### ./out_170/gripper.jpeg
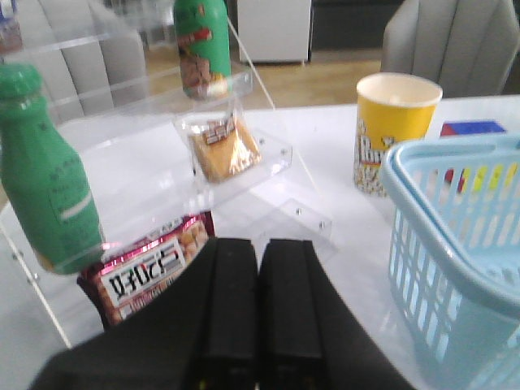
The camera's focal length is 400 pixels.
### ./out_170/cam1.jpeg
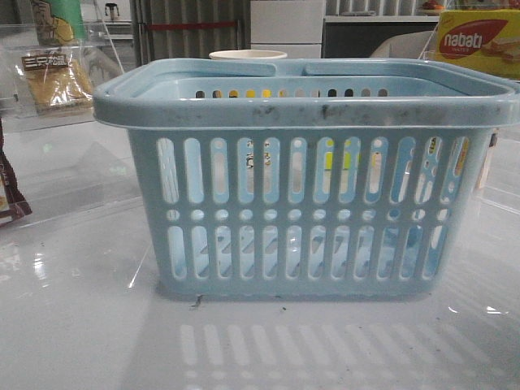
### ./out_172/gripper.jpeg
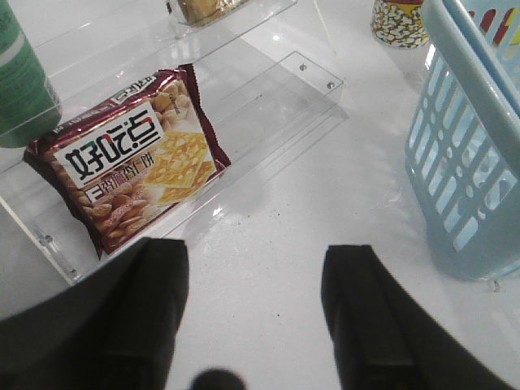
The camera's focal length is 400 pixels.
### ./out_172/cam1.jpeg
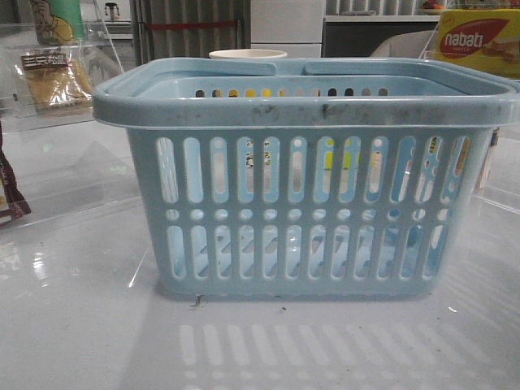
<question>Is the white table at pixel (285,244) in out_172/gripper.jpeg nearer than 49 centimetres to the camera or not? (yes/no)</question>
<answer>yes</answer>
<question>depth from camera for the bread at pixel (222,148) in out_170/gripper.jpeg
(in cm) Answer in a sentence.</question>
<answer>As far as I can tell, the bread at pixel (222,148) in out_170/gripper.jpeg is 48.9 centimetres from the camera.</answer>
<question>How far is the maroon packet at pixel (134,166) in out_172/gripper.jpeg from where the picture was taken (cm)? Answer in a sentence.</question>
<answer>The camera sees the maroon packet at pixel (134,166) in out_172/gripper.jpeg at a depth of 32.7 centimetres.</answer>
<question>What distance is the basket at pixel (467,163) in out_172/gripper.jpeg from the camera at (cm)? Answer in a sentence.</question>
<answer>The camera is separated from the basket at pixel (467,163) in out_172/gripper.jpeg by 30.5 centimetres.</answer>
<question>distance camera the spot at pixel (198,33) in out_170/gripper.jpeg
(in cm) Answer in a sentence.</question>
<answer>The distance between the lens and the spot at pixel (198,33) in out_170/gripper.jpeg is 47.1 centimetres.</answer>
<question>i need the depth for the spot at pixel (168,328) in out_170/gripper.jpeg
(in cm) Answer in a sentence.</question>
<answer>The range from the camera to the spot at pixel (168,328) in out_170/gripper.jpeg is 7.4 centimetres.</answer>
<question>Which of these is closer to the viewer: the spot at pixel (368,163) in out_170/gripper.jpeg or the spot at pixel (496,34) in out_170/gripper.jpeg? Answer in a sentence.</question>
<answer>Of the spot at pixel (368,163) in out_170/gripper.jpeg and the spot at pixel (496,34) in out_170/gripper.jpeg, the camera is closer to the spot at pixel (368,163) in out_170/gripper.jpeg.</answer>
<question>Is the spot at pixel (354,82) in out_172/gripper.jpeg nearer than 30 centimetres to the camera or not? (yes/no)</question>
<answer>no</answer>
